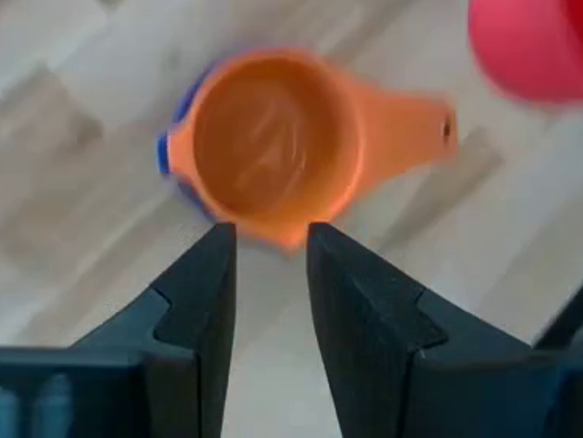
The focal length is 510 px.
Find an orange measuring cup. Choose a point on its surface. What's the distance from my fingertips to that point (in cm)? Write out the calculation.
Where the fingertips would meet: at (279, 248), depth ≈ 11.0 cm
Orange measuring cup: at (293, 136), depth ≈ 26.2 cm
Ahead = object depth - fingertip depth = 26.2 - 11.0 = 15.2 cm
Right of the fingertips ≈ 2.2 cm
Down from the fingertips ≈ -3.1 cm
Total distance = sqrt(ahead^2 + right^2 + down^2) = sqrt(15.2^2 + 2.2^2 + (-3.1)^2) = 15.7 cm
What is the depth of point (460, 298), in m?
0.308
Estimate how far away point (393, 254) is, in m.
0.295
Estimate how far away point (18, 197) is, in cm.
24.0
